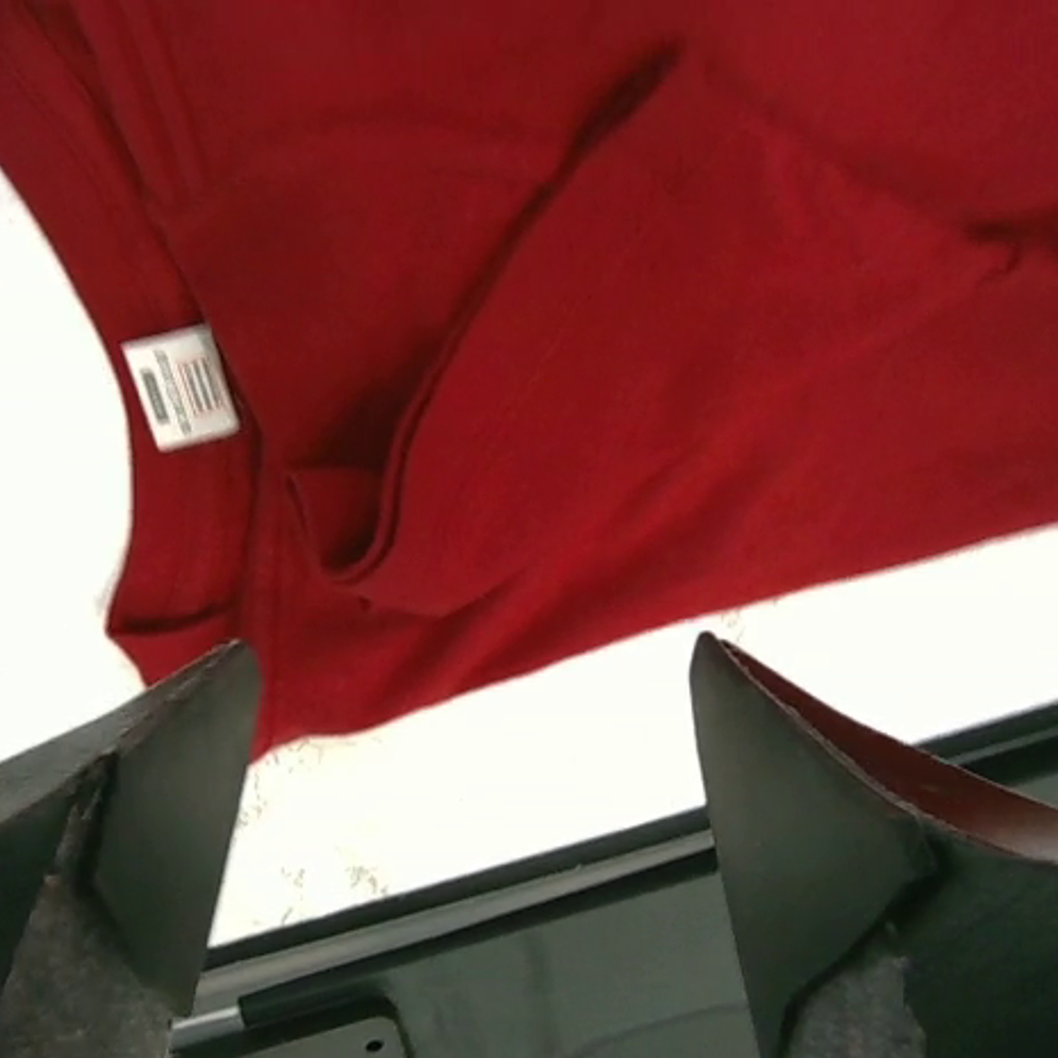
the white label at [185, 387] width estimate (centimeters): 2
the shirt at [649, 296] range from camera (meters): 0.23
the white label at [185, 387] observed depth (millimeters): 222
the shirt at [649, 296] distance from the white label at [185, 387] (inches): 5
